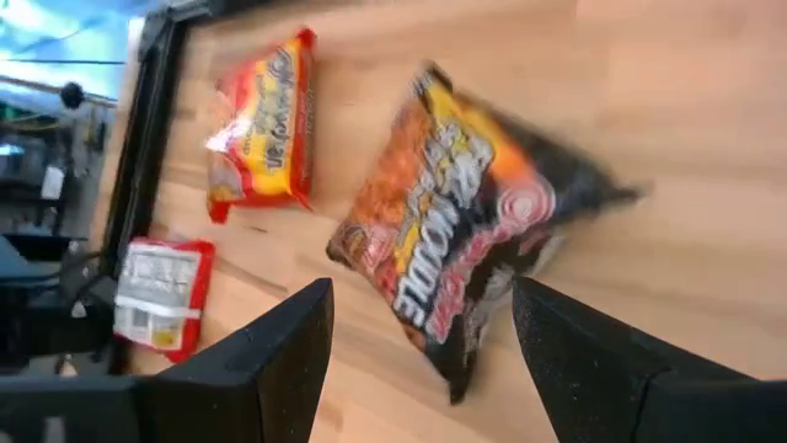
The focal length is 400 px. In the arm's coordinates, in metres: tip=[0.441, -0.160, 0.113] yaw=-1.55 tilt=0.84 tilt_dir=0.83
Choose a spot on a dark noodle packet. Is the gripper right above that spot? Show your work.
Dark noodle packet: pixel (474, 266)
Going straight down, the gripper lands at: (557, 295)
Gap right in the picture ≈ -0.025 m
Gap up in the picture ≈ 0.013 m
Picture right, in the arm's axes = (cos(yaw), sin(yaw)) = (cos(-1.55), sin(-1.55)) = (0.021, -1.000)
Picture up, in the arm's axes = (-sin(yaw), cos(yaw)) = (1.000, 0.021)
Move = gap right × picture right + gap up × picture up = -0.025 × (0.021, -1.000) + 0.013 × (1.000, 0.021) = (0.012, 0.025) m
Target = tip + move = (0.441, -0.160) + (0.012, 0.025) = (0.453, -0.135) m
Distance to move = √(0.012² + 0.025²) = 0.028 m
Lined up (within 0.02 m)? 0.028 ≥ 0.02, so no
